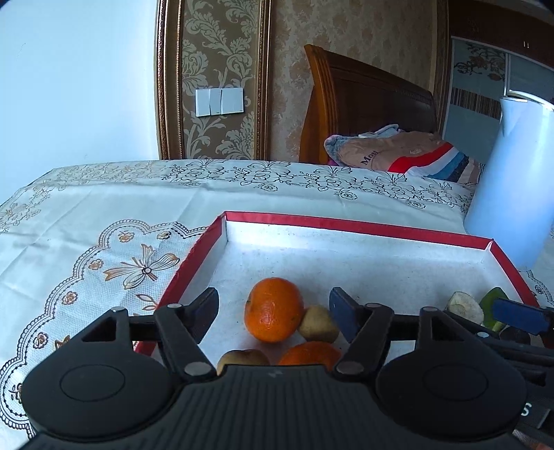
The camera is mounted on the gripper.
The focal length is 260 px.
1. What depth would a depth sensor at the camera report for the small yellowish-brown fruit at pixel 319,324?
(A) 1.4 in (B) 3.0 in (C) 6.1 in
(C) 6.1 in
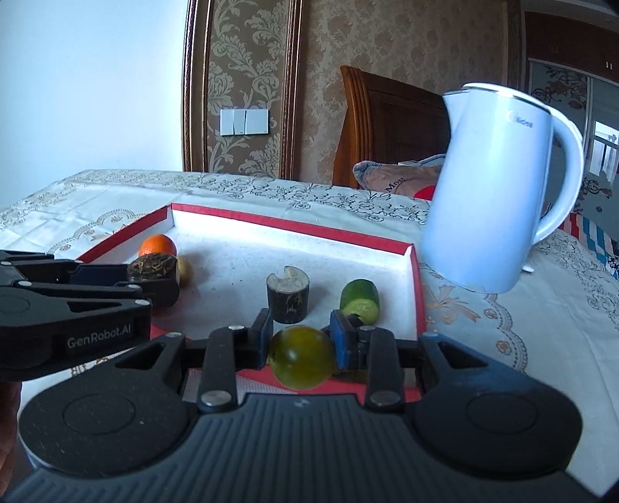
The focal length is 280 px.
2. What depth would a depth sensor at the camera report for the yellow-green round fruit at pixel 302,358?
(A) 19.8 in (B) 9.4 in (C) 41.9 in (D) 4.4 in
(D) 4.4 in
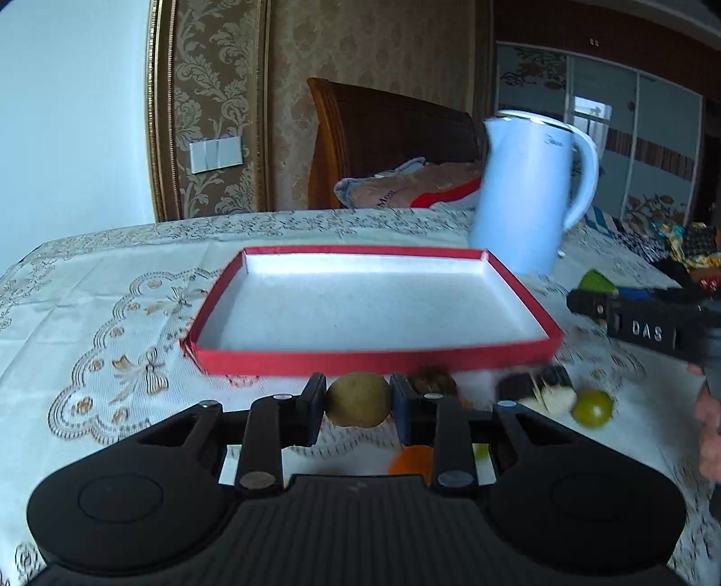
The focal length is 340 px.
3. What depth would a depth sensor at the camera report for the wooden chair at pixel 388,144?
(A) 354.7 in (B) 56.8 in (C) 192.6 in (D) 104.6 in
(B) 56.8 in
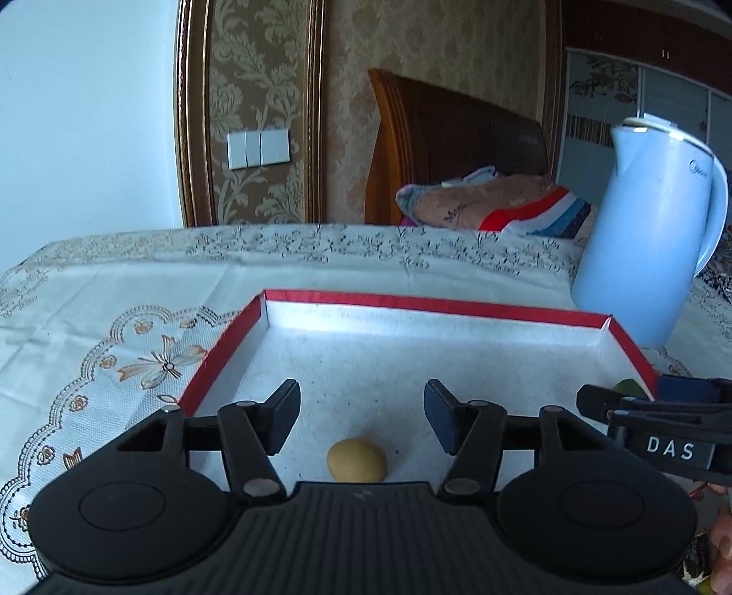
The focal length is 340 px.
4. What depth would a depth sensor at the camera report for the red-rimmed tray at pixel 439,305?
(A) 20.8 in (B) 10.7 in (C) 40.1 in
(B) 10.7 in
